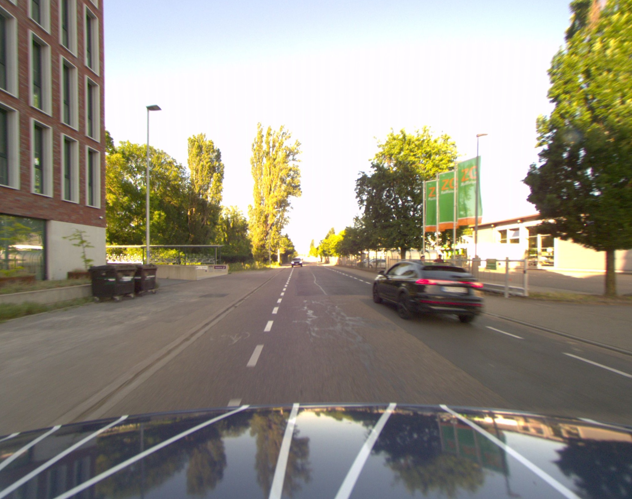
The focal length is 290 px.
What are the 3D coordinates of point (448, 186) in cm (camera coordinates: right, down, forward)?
(796, -377, 1823)

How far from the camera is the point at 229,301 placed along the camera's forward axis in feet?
35.7

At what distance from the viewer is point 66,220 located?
12.1m

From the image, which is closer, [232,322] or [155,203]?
[232,322]

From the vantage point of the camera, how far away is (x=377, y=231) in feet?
95.8

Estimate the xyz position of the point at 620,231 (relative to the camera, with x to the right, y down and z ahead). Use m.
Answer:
(11.45, -0.66, 11.73)

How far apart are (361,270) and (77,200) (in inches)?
1014

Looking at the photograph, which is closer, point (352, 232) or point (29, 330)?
point (29, 330)

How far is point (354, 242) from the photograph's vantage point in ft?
133

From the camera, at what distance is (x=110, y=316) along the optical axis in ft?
25.8

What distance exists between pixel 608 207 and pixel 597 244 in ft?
6.86

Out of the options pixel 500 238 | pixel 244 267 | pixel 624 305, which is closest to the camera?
pixel 624 305

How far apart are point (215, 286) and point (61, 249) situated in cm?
754

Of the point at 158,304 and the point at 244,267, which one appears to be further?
the point at 244,267

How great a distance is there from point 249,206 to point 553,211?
176 feet

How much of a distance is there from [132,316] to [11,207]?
705 cm

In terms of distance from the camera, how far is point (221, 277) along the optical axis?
24539mm

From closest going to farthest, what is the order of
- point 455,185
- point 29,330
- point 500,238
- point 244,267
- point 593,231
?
point 29,330 < point 593,231 < point 455,185 < point 244,267 < point 500,238

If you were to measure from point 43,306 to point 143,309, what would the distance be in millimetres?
2689

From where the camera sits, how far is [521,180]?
46.0 feet

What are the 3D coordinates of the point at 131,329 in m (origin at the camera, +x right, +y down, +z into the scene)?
(-4.39, 1.91, 6.39)

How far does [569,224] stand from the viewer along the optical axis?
39.1ft

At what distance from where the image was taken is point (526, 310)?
9.58 m
